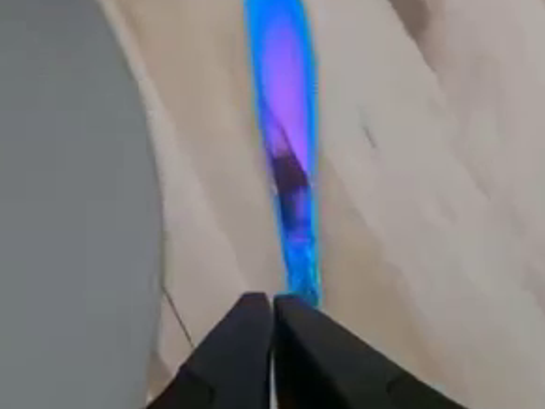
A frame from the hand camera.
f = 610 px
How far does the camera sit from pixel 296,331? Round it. about 9 centimetres
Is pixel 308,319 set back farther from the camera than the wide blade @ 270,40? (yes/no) no
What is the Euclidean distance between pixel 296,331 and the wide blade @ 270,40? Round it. about 15 centimetres
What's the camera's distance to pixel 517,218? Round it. about 20 centimetres
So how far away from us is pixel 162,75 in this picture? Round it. about 22 centimetres
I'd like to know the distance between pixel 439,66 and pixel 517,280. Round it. about 7 centimetres
